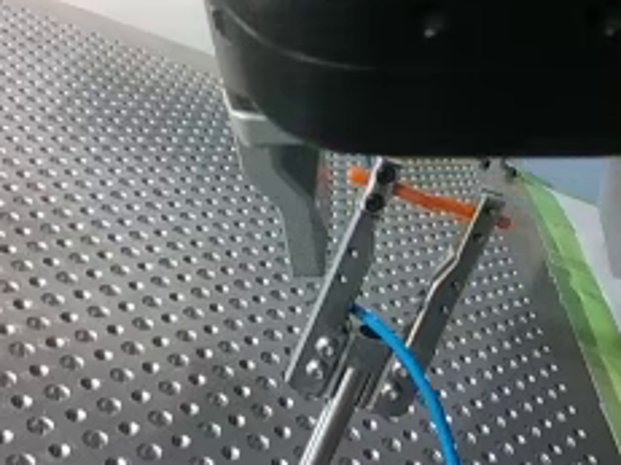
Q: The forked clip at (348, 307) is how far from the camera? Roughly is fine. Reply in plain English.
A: The distance from the camera to the forked clip at (348, 307) is 8 inches.
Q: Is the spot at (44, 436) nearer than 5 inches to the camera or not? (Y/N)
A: N
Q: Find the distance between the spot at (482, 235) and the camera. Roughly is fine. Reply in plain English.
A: The distance between the lens and the spot at (482, 235) is 7 inches.
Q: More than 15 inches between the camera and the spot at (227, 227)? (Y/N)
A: Y
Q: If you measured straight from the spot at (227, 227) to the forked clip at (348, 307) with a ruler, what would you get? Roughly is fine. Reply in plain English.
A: The estimated distance from the forked clip at (348, 307) to the spot at (227, 227) is 12 inches.
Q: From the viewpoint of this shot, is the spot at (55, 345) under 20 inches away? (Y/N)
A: Y
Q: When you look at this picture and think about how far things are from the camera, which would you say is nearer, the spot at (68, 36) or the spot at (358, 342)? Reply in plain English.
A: Measured from the camera, the closer of the spot at (68, 36) and the spot at (358, 342) is the spot at (358, 342).
